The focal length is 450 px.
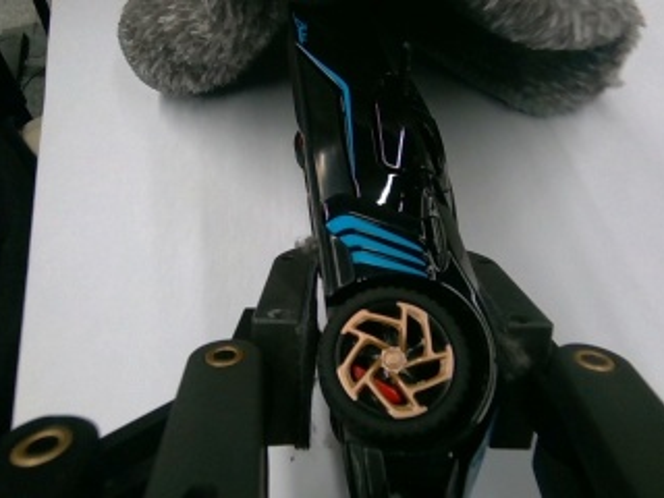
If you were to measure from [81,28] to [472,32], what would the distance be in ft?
0.562

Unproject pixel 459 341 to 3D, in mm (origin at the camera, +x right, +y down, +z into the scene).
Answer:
(20, 14, 70)

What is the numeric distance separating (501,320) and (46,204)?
15.9cm

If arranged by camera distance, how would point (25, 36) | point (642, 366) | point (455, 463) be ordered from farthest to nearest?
point (25, 36) → point (642, 366) → point (455, 463)

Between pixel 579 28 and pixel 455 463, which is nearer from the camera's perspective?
pixel 455 463

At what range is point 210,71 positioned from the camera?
16.0 centimetres

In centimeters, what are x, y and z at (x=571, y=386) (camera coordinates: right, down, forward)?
(3.3, 1.9, 6.1)

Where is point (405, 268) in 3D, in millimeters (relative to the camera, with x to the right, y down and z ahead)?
(13, 3, 79)

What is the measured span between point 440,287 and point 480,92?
128 mm

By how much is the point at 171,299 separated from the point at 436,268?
94 millimetres

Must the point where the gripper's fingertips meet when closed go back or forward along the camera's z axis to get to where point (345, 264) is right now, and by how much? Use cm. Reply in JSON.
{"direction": "back", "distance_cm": 3.1}

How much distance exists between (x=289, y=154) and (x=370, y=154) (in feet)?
0.262

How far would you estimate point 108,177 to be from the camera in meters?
0.165

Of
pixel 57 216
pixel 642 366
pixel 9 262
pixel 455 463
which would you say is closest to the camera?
pixel 455 463

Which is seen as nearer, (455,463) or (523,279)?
(455,463)

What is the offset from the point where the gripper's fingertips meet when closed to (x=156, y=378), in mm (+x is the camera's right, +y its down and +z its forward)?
(-60, 31, 18)

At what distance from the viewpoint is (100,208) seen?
0.159 meters

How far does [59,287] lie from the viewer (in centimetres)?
14.5

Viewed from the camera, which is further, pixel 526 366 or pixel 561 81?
pixel 561 81

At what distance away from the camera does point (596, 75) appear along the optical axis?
16.0 centimetres

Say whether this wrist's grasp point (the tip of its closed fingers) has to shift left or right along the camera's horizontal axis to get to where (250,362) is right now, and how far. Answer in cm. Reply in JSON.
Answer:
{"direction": "left", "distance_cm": 2.2}

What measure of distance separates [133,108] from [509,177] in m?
0.146

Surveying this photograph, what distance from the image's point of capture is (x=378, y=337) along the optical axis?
74 millimetres

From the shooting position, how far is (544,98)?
165mm

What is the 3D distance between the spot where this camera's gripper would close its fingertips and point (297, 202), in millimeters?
54

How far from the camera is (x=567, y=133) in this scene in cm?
16.3

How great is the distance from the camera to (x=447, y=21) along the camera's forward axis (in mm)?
174
